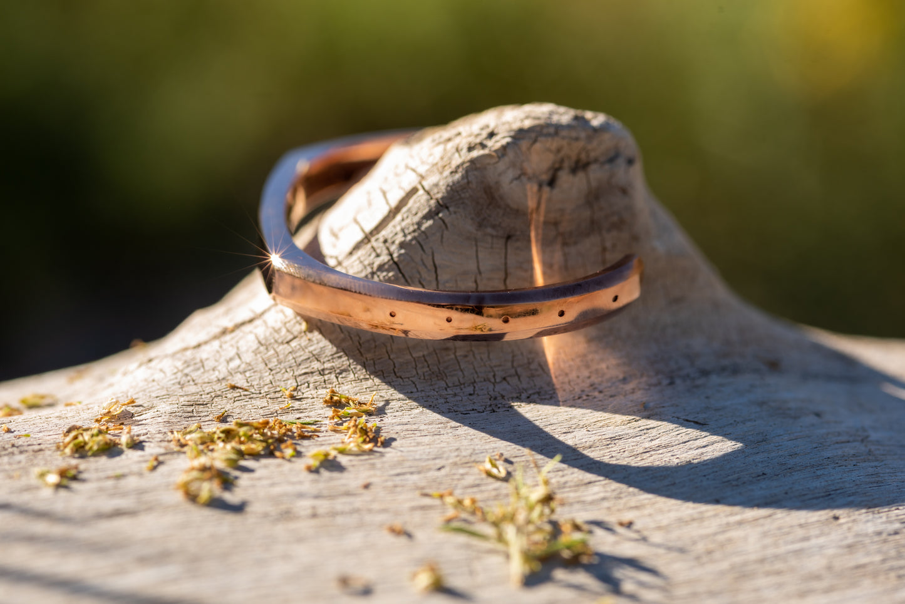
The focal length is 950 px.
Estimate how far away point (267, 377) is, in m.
0.153
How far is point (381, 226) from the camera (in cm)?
16.4
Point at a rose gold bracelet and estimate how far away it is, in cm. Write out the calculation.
Location: (406, 302)
Opposite edges: (258, 215), (604, 318)
Span in pixels = √((604 - 258)² + (318 - 215)²) = 361 px
Physical span ≈ 5.6 cm
Distance = focal length × physical span / span in pixels = 950 × 5.6 / 361 = 14.7 cm
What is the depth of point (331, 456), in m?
0.135
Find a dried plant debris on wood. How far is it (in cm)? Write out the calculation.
Location: (522, 524)
Opposite edges: (427, 494), (590, 546)
Span in pixels = √((590 - 427)² + (546 - 494)²) = 171 px
Physical span ≈ 2.2 cm
Distance = focal length × physical span / span in pixels = 950 × 2.2 / 171 = 12.2 cm
